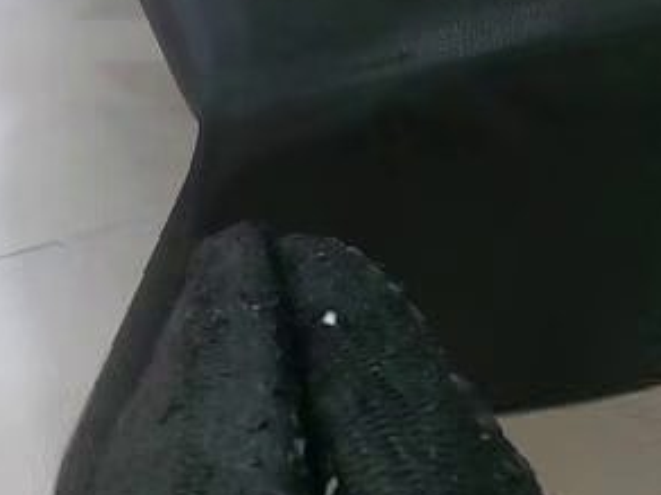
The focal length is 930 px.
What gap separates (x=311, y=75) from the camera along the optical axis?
8.15 inches

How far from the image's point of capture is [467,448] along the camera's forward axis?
0.220 ft

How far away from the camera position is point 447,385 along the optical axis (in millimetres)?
72

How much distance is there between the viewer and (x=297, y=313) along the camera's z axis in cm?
7.9

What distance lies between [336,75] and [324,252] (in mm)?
126

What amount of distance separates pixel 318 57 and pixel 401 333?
142mm

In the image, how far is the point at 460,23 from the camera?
21.3 cm

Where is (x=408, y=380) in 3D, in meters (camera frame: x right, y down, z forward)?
(0.006, 0.010, 0.071)

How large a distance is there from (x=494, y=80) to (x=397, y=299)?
5.64 inches

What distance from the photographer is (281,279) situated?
0.083 m

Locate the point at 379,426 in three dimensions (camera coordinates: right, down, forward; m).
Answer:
(0.003, 0.013, 0.067)

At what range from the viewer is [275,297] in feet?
0.259

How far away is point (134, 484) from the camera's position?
6.3 cm

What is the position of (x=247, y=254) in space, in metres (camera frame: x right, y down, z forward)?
(-0.008, 0.001, 0.084)

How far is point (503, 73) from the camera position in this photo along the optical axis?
214mm
